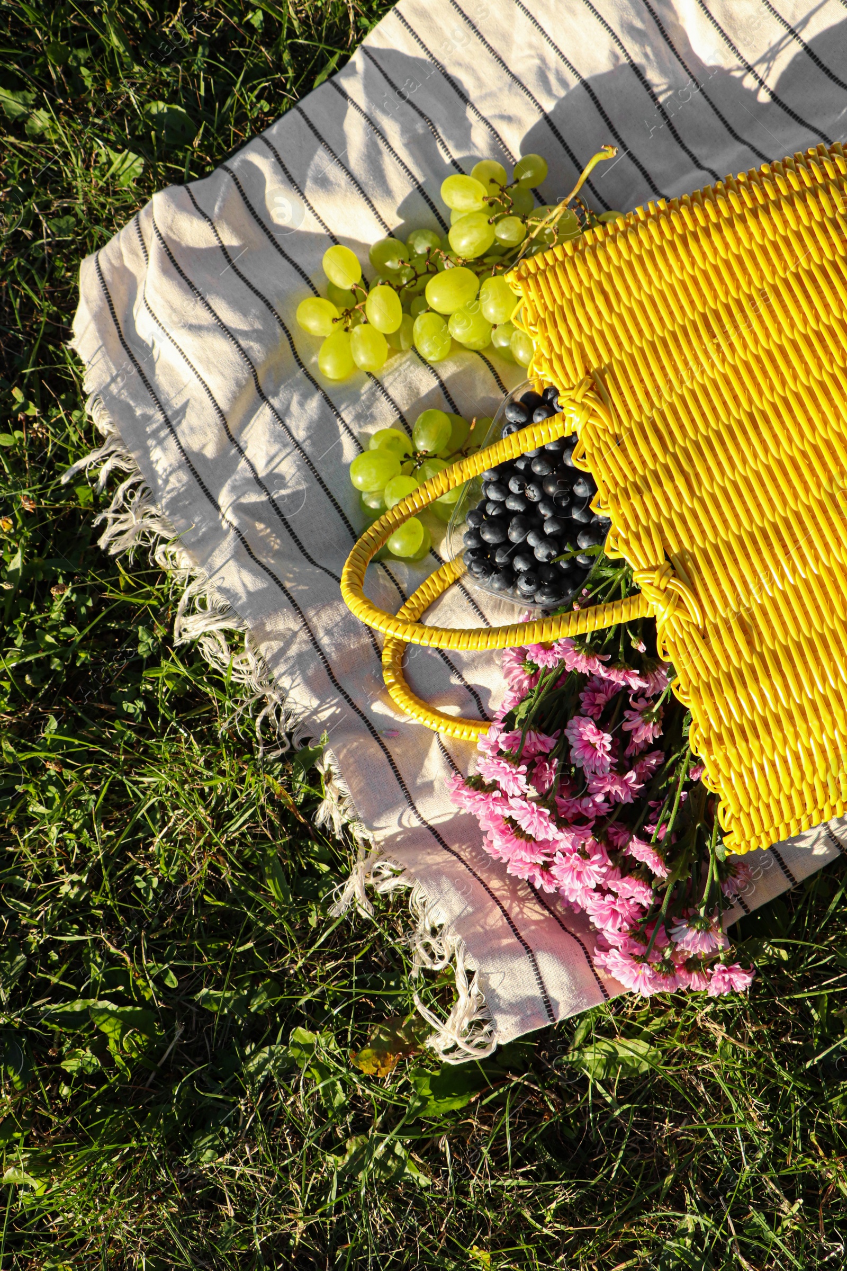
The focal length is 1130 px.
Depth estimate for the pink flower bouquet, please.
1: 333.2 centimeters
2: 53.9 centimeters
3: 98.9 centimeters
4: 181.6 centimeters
2
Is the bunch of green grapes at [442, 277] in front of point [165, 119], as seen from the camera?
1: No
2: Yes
2
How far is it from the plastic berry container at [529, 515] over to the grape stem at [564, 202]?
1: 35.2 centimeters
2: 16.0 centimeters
2
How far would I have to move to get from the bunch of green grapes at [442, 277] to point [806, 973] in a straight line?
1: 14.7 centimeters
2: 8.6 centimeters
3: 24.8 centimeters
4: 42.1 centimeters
4
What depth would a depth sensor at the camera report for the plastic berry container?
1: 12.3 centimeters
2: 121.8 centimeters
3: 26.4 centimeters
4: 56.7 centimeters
4
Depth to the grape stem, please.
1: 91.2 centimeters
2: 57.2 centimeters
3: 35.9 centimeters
2
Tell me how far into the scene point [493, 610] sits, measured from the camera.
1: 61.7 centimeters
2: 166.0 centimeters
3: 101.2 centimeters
1
